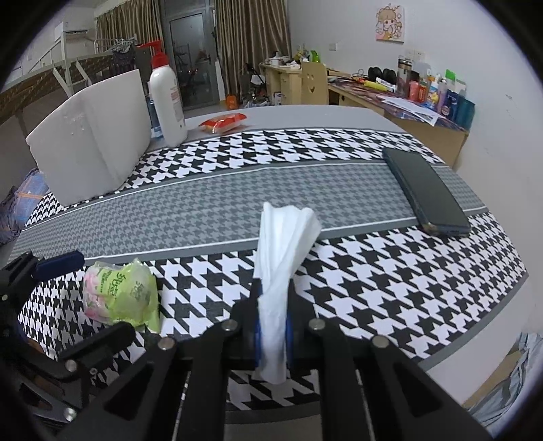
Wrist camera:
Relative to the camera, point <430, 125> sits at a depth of 46.8 cm.
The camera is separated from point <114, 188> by 23.4 cm.
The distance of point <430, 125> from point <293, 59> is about 247.4 cm.
